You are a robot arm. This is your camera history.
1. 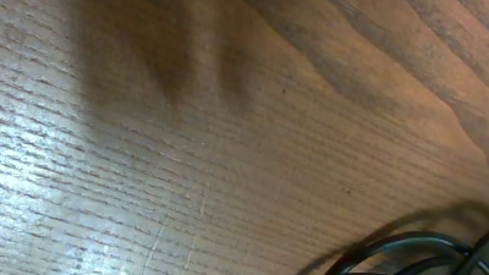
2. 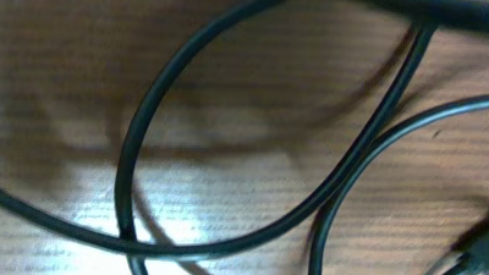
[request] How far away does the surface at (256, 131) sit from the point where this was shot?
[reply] 12.9 cm
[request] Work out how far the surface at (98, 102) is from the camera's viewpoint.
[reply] 11.5 cm
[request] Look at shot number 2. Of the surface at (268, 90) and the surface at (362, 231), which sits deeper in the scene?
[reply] the surface at (362, 231)
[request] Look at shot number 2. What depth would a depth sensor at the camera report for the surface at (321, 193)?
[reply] 13.8 cm
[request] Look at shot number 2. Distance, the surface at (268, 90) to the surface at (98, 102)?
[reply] 5.2 cm
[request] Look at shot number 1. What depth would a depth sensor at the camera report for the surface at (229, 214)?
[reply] 15.0 cm
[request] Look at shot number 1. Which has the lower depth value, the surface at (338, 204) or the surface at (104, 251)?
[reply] the surface at (104, 251)
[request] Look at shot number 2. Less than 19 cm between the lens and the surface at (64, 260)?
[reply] yes
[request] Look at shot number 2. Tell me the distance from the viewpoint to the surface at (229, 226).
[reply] 13.3 cm
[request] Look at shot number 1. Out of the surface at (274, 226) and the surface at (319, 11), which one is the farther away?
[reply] the surface at (274, 226)
